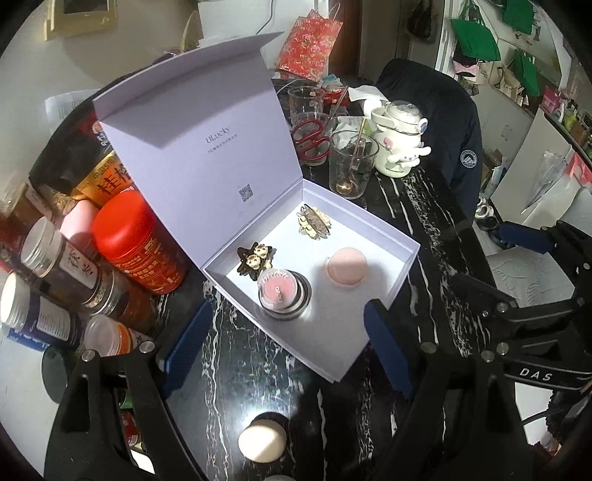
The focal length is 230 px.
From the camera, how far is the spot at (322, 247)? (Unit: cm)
36.8 centimetres.
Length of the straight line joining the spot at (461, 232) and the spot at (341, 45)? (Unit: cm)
404.1 centimetres.
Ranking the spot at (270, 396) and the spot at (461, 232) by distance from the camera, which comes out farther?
The spot at (461, 232).
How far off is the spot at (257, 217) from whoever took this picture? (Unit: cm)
33.7 centimetres.
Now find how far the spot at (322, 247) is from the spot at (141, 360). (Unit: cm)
32.6 centimetres.
